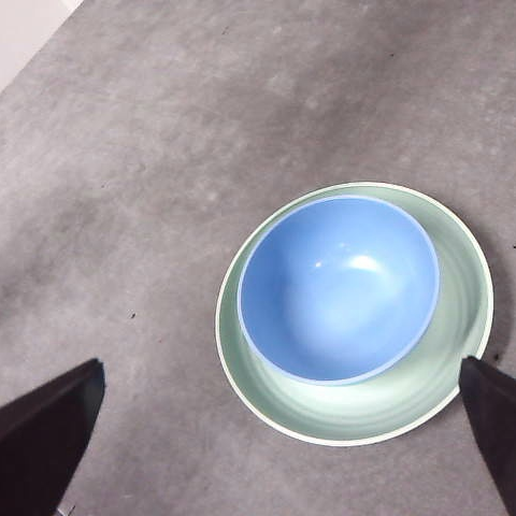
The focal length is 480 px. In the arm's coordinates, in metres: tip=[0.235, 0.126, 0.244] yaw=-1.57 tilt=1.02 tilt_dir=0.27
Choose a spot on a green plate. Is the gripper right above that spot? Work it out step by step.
Green plate: pixel (376, 409)
Spot straight below the gripper: (424, 500)
Offset right in the picture: about -0.022 m
Offset up in the picture: about 0.055 m
Picture right, in the arm's axes = (cos(yaw), sin(yaw)) = (cos(-1.57), sin(-1.57)) = (0.001, -1.000)
Picture up, in the arm's axes = (-sin(yaw), cos(yaw)) = (1.000, 0.001)
Move = offset right * picture right + offset up * picture up = -0.022 * (0.001, -1.000) + 0.055 * (1.000, 0.001) = (0.055, 0.022) m
New position = tip + move = (0.235, 0.126) + (0.055, 0.022) = (0.290, 0.148) m
Length of the move = sqrt(0.055^2 + 0.022^2) = 0.059 m
Lined up (within 0.02 m)? 0.059 >= 0.02, so no
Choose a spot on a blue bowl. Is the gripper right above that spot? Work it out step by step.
Blue bowl: pixel (339, 285)
Spot straight below the gripper: (424, 500)
Offset right in the picture: about -0.040 m
Offset up in the picture: about 0.150 m
Picture right, in the arm's axes = (cos(yaw), sin(yaw)) = (cos(-1.57), sin(-1.57)) = (0.001, -1.000)
Picture up, in the arm's axes = (-sin(yaw), cos(yaw)) = (1.000, 0.001)
Move = offset right * picture right + offset up * picture up = -0.040 * (0.001, -1.000) + 0.150 * (1.000, 0.001) = (0.150, 0.040) m
New position = tip + move = (0.235, 0.126) + (0.150, 0.040) = (0.385, 0.166) m
Length of the move = sqrt(0.150^2 + 0.040^2) = 0.155 m
Lined up (within 0.02 m)? 0.155 >= 0.02, so no
